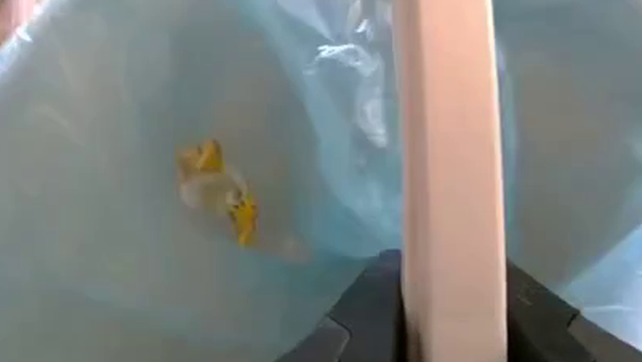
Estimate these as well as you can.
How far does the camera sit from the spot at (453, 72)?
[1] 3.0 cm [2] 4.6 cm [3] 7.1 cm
[3] 7.1 cm
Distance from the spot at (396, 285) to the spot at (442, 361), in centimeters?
1.9 cm
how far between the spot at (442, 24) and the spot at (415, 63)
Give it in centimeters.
0.7 cm
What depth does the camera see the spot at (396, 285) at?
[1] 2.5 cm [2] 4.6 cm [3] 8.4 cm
[3] 8.4 cm
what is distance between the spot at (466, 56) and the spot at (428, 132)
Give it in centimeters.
1.2 cm
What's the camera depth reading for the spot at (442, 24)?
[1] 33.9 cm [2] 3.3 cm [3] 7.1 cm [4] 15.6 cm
[3] 7.1 cm
